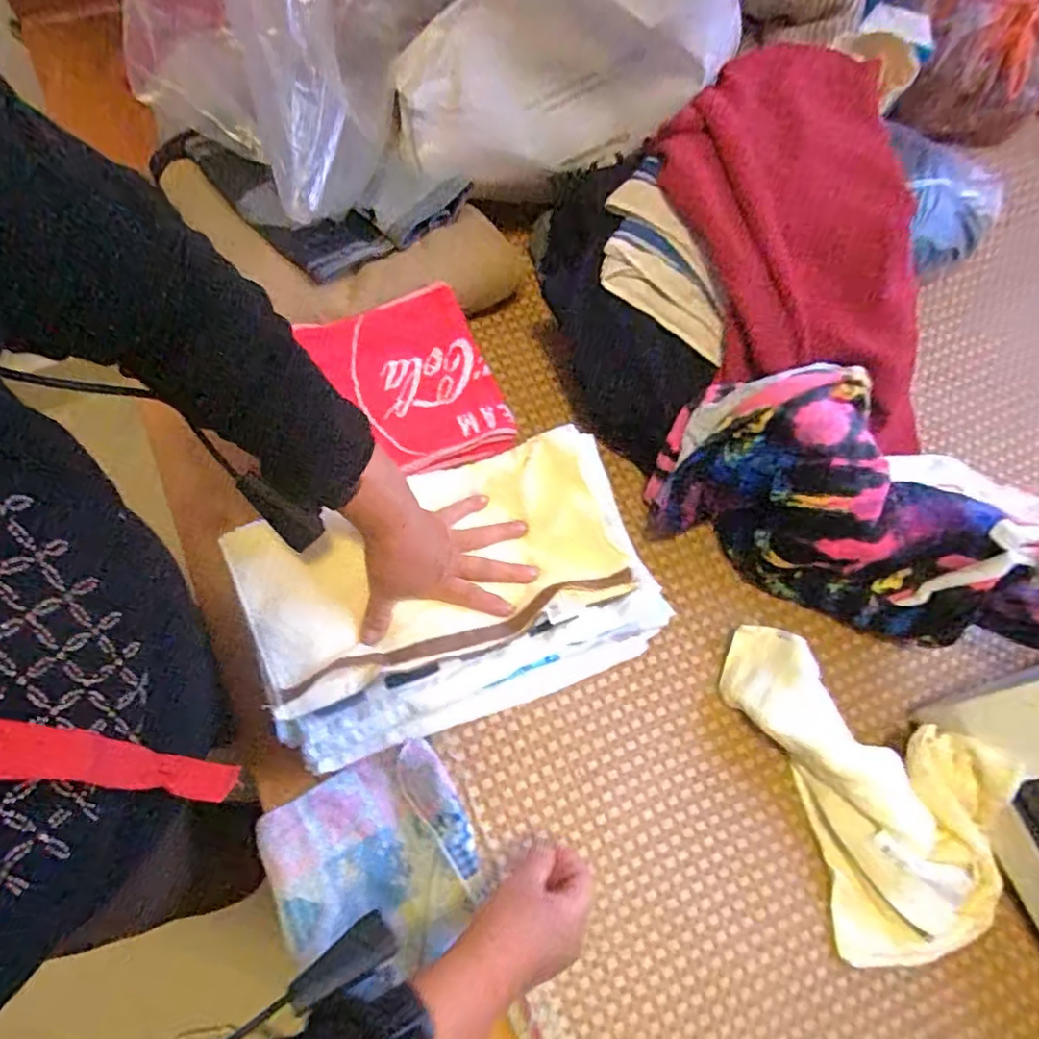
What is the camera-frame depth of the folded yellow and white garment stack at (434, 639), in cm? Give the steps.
Edges: (257, 662), (626, 528)
Physical size across the line of sight ≈ 34.7 cm
Size in pixels = √((626 - 257)² + (662 - 528)²) = 393 px
Focal length ≈ 630 px
Distance = focal length × physical size / size in pixels = 630 × 34.7 / 393 = 55.6 cm
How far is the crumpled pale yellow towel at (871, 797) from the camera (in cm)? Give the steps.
Edges: (773, 627), (927, 966)
Physical size across the line of sight ≈ 32.1 cm
Size in pixels = √((927 - 773)² + (966 - 627)²) = 372 px
Distance = focal length × physical size / size in pixels = 630 × 32.1 / 372 = 54.4 cm
